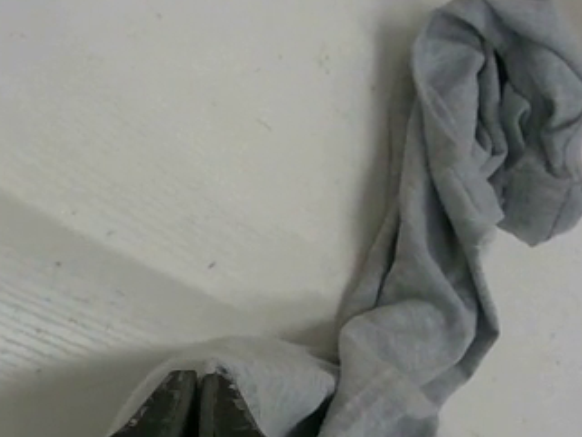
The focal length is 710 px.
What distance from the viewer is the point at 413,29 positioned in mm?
490

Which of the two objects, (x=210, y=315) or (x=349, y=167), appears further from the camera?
(x=349, y=167)

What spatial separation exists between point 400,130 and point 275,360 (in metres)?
0.186

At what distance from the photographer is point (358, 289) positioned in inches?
15.46

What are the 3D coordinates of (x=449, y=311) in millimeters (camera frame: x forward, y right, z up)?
(376, 82, -50)

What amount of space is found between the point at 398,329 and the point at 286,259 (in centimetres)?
6.8

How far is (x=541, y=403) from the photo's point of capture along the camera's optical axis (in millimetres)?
505

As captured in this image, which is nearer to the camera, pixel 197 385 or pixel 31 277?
pixel 197 385

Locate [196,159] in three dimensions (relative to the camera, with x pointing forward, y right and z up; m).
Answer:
(0.343, -0.046, 0.028)

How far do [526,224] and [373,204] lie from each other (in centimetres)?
9.6

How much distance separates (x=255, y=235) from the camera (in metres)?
0.358

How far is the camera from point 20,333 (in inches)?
10.41

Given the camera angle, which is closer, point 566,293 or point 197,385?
point 197,385

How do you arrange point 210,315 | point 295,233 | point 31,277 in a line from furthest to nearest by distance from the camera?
point 295,233 → point 210,315 → point 31,277

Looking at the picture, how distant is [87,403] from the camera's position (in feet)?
0.906

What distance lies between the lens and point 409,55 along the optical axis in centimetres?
48.0

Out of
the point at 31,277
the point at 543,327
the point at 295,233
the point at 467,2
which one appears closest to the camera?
the point at 31,277

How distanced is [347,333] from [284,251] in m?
0.053

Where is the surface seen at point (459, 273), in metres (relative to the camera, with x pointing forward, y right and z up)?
(0.392, 0.091, -0.031)

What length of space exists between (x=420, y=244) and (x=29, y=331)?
0.691 feet

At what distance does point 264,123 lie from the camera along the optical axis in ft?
1.247

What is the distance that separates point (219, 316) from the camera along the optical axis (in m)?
0.331

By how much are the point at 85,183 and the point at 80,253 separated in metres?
0.031
